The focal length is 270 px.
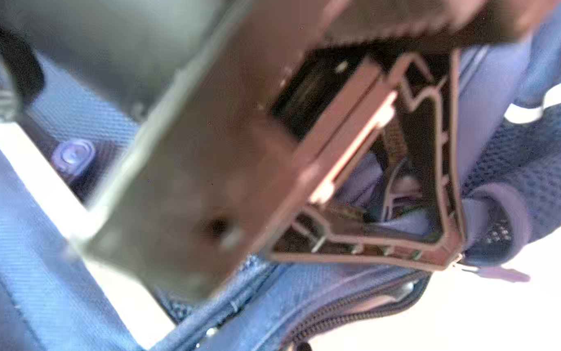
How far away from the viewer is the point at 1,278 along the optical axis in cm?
8.3

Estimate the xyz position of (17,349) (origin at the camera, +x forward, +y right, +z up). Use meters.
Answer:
(0.073, -0.071, -0.044)

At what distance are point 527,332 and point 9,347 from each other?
0.613 ft

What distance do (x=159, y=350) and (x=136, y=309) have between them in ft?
0.043

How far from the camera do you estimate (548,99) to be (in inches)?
4.34

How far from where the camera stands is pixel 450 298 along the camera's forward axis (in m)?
0.121

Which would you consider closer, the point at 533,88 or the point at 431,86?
the point at 431,86

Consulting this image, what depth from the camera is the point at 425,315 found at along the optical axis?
119mm

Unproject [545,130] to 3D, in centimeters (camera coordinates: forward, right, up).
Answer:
(10.5, 10.4, 1.6)

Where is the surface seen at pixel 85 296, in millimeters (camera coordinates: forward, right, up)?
(79, -57, -33)

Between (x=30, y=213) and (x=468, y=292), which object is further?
(x=468, y=292)

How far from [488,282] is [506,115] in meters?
0.071

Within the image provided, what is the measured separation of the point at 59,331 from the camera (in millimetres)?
76

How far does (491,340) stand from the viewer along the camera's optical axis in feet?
0.364

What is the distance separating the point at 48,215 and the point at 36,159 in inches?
0.80

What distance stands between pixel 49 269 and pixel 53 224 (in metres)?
0.013

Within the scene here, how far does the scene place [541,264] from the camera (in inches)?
4.85

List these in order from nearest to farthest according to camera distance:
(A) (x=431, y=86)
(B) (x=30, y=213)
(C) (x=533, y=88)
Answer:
(A) (x=431, y=86) → (B) (x=30, y=213) → (C) (x=533, y=88)

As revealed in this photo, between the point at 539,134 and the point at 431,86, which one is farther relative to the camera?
the point at 539,134

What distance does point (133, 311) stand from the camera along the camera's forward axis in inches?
3.02

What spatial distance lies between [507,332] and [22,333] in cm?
17.8

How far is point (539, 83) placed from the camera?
0.385ft

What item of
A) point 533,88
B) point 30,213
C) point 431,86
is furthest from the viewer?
point 533,88
